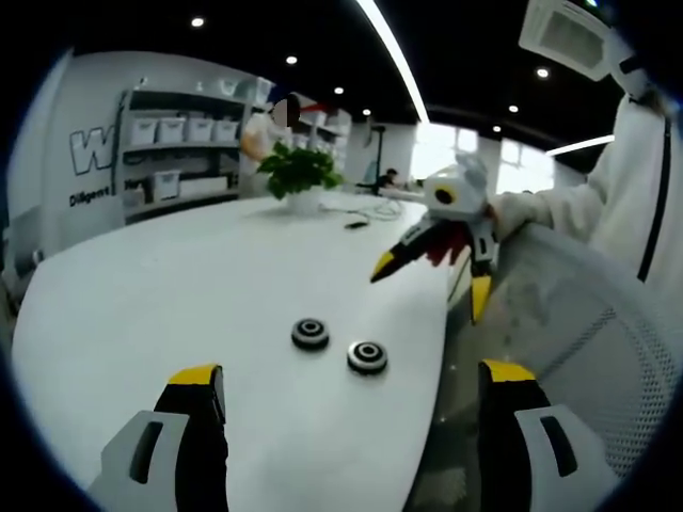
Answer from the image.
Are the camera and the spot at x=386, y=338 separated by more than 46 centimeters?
No
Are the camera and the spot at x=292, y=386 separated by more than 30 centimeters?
No
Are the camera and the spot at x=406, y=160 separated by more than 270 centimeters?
Yes
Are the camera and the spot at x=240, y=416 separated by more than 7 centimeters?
Yes
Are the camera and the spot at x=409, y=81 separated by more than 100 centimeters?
Yes
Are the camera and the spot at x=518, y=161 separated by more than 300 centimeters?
Yes
